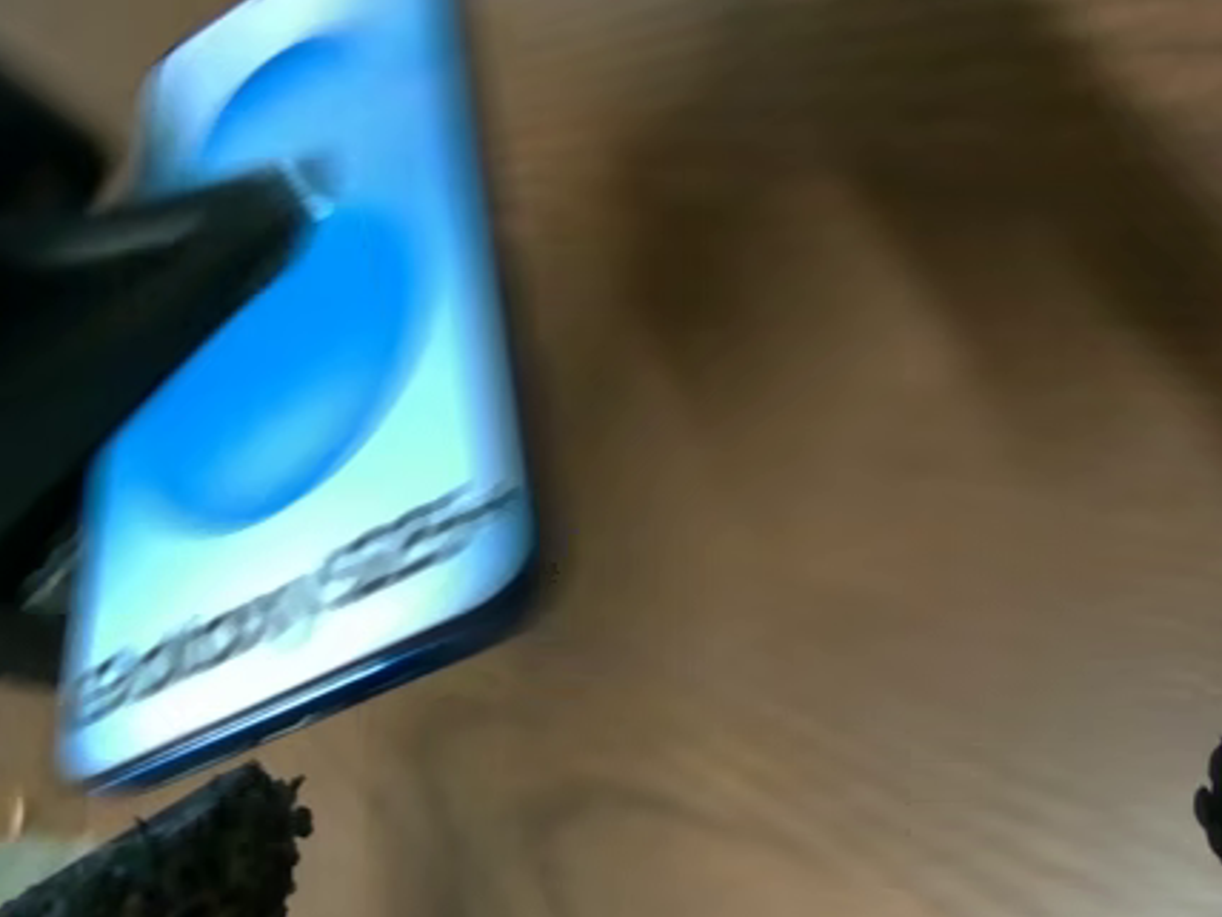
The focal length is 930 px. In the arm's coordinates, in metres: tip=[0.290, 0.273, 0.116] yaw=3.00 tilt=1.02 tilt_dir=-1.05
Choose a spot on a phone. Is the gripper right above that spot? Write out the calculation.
Phone: at (312, 527)
Spot straight below the gripper: (1160, 805)
Offset right in the image ~ -0.038 m
Offset up in the image ~ 0.033 m
Image right, in the arm's axes = (cos(yaw), sin(yaw)) = (cos(3.00), sin(3.00)) = (-0.990, 0.141)
Image up, in the arm's axes = (-sin(yaw), cos(yaw)) = (-0.141, -0.990)
Move = offset right * image right + offset up * image up = -0.038 * (-0.990, 0.141) + 0.033 * (-0.141, -0.990) = (0.033, -0.038) m
Target = tip + move = (0.290, 0.273) + (0.033, -0.038) = (0.323, 0.235) m
Distance to move = sqrt(0.033**2 + (-0.038)**2) = 0.050 m
Lined up (within 0.02 m)? 0.050 >= 0.02, so no
